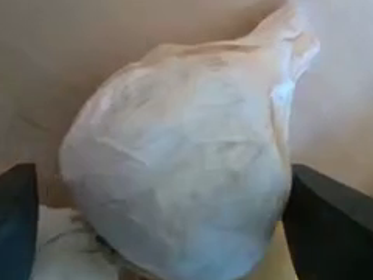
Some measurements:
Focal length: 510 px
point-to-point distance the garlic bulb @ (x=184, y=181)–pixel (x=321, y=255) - 3.1 centimetres
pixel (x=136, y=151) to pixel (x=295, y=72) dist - 5.0 centimetres
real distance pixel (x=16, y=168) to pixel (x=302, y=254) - 6.0 centimetres
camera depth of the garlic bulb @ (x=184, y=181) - 9.0 centimetres
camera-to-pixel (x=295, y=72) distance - 12.1 centimetres
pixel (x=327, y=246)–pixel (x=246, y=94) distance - 3.2 centimetres
